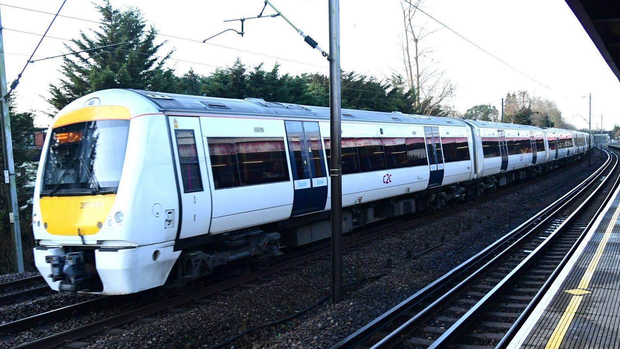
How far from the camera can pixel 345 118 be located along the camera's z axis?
35.3ft

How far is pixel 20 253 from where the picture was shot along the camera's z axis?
12031 mm

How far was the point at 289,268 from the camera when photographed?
9.02m

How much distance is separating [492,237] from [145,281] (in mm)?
8654

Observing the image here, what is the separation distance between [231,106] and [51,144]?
293 cm

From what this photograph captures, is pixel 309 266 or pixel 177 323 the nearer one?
pixel 177 323

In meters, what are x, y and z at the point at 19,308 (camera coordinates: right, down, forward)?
(-4.44, 2.04, 7.00)

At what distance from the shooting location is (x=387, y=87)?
31.4 metres

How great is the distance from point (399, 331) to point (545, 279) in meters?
3.64

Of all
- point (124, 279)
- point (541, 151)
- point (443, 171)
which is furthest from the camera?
point (541, 151)

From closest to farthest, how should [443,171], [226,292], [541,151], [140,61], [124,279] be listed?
1. [124,279]
2. [226,292]
3. [443,171]
4. [140,61]
5. [541,151]

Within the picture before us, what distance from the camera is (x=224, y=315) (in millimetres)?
6598

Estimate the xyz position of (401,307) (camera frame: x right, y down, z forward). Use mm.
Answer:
(1290, 1873, 6434)

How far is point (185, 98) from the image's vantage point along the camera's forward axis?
7.56m

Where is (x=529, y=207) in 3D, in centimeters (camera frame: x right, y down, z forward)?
(782, 118, 1631)

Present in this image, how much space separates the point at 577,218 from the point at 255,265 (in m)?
10.4

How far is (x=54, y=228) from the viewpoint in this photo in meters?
6.79

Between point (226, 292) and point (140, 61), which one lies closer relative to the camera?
point (226, 292)

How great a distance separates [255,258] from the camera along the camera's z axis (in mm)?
8727

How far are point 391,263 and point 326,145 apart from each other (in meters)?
2.87

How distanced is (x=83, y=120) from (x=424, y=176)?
9.71m

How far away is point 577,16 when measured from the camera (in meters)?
4.66

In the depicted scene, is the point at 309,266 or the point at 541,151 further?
the point at 541,151
